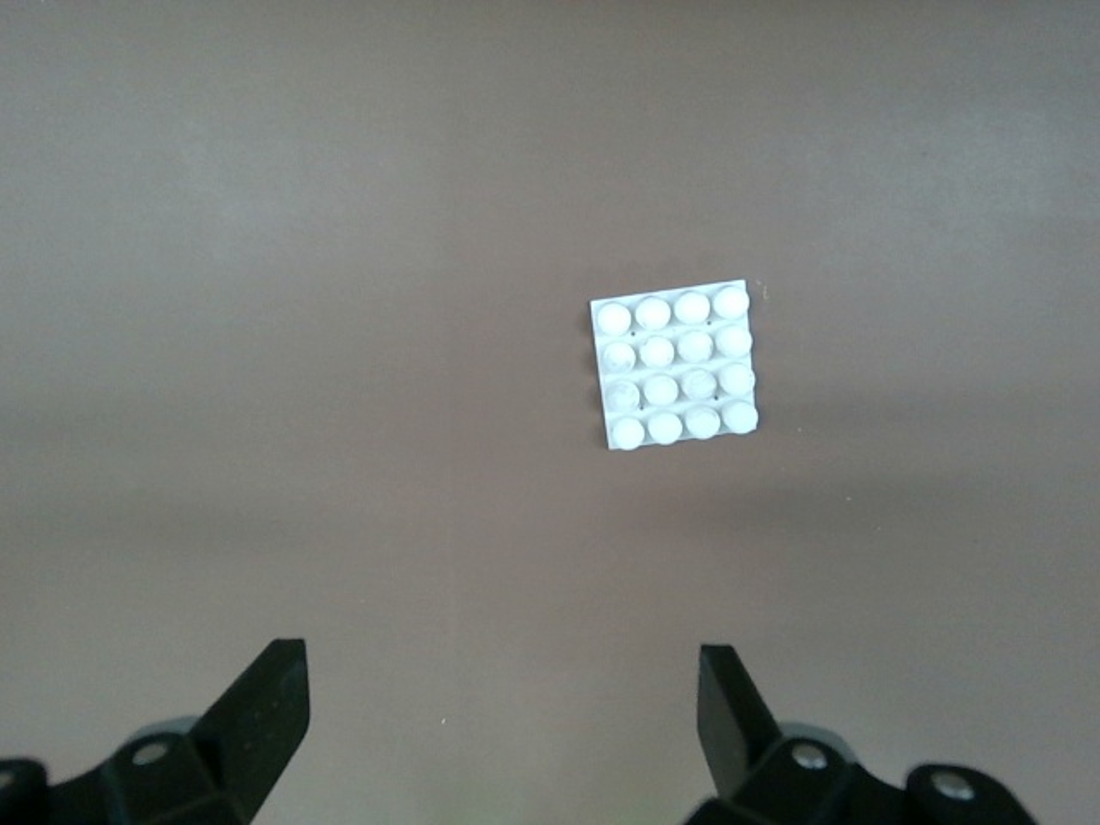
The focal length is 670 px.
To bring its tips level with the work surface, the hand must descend 40.4 centimeters.
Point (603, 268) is 0.0 centimeters above the work surface.
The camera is 55.2 centimeters above the work surface.
